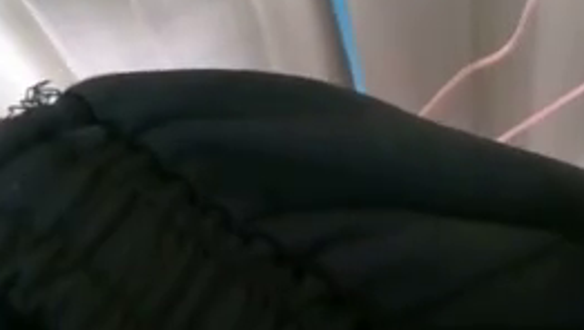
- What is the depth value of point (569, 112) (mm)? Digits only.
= 816
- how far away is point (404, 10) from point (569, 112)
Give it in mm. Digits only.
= 243
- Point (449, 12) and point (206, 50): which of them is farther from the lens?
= point (206, 50)
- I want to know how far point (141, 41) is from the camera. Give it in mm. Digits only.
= 864
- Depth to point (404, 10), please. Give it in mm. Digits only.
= 720
